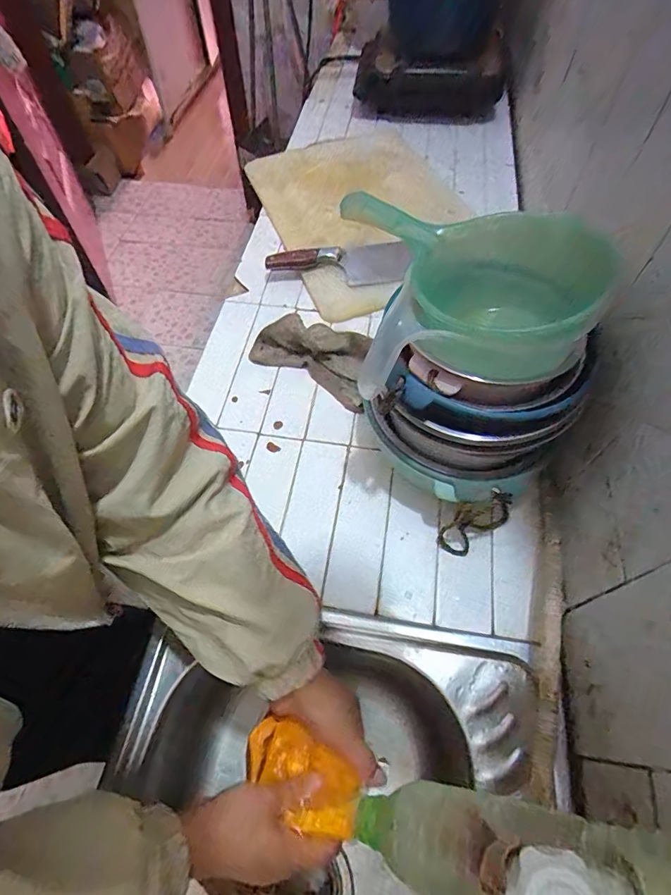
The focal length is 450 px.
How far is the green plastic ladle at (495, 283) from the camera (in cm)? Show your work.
Endpoints: (360, 389), (616, 253)
Real span ≈ 30.9 cm
Span in pixels = √((616 - 360)² + (389 - 253)²) = 290 px
Distance = focal length × real span / span in pixels = 450 × 30.9 / 290 = 47.9 cm
